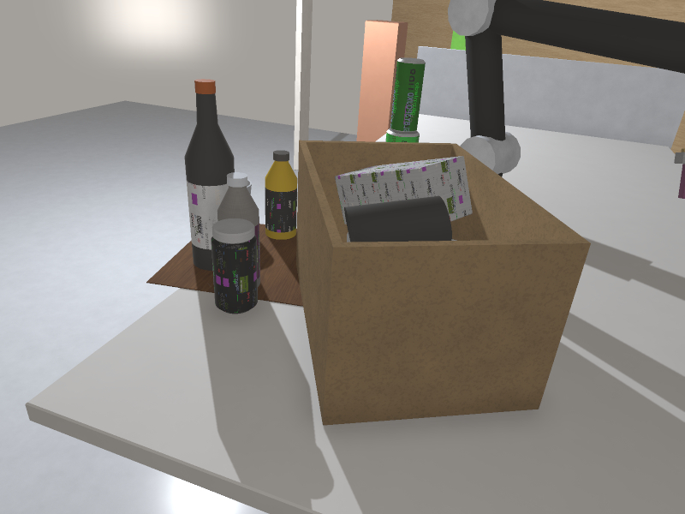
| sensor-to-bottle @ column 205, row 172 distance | 77.5 cm. |
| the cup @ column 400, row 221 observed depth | 51.8 cm. |
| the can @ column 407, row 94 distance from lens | 95.3 cm. |
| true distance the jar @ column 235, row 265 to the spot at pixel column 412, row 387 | 29.9 cm. |
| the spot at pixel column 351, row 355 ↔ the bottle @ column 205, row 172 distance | 40.7 cm. |
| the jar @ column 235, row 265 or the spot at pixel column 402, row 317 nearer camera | The spot at pixel column 402, row 317. |
